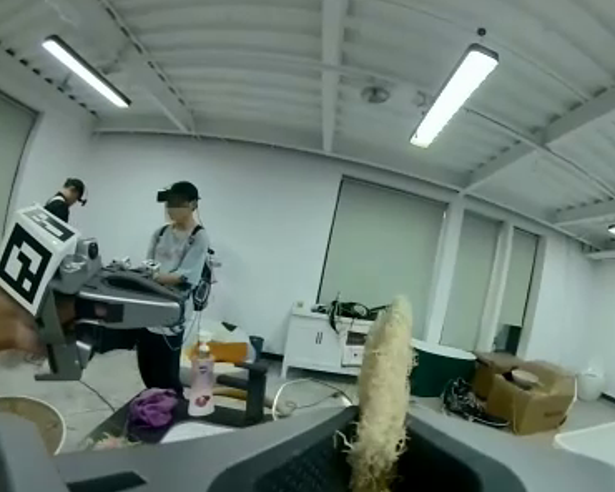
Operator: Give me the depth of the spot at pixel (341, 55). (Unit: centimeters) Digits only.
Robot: 175
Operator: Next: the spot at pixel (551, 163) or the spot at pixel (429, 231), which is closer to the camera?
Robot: spot at pixel (551, 163)
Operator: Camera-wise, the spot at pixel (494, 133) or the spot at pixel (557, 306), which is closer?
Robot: spot at pixel (494, 133)
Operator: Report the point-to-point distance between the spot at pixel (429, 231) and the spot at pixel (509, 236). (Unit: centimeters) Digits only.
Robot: 133
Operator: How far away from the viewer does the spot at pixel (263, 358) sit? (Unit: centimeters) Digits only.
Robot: 304
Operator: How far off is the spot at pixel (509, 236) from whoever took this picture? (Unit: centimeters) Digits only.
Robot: 297
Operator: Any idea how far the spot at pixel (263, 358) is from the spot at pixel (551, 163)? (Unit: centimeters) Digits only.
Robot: 415
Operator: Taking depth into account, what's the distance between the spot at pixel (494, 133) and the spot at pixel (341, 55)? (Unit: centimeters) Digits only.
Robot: 161
